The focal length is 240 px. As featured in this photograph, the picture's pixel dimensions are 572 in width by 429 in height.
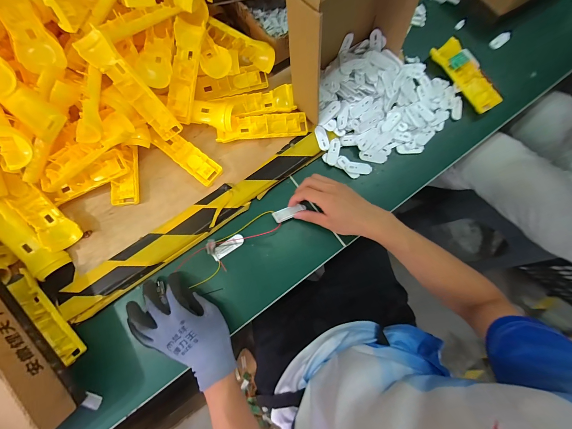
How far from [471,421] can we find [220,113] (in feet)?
1.636

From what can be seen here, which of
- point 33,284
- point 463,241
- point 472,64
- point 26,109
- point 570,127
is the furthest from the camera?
point 463,241

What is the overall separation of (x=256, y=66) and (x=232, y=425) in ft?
1.873

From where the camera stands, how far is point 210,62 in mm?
422

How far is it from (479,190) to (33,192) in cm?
92.9

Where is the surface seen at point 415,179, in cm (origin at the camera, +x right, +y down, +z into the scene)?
(23.4, -6.3, 44.2)

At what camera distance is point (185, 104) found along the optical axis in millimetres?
413

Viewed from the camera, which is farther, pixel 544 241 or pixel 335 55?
pixel 544 241

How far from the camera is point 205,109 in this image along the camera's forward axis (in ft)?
1.411

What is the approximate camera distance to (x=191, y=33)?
394 mm

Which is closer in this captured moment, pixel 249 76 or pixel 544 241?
pixel 249 76

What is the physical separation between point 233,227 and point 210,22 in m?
0.358

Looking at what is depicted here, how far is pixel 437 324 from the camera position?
1.152 metres

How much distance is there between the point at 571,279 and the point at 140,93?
1.852m

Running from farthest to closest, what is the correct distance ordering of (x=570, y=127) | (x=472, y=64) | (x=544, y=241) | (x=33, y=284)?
(x=544, y=241), (x=570, y=127), (x=472, y=64), (x=33, y=284)

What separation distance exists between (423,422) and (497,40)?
27.31 inches

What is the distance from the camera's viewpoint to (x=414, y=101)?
0.464 meters

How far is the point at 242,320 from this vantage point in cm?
39.7

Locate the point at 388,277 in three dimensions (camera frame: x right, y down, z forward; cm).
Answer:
(23.6, 14.6, 56.6)

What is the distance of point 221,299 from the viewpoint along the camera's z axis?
40.2cm

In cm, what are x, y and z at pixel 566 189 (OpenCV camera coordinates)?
(70.1, -6.3, 61.3)

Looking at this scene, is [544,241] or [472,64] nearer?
[472,64]

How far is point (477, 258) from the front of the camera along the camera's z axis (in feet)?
4.070
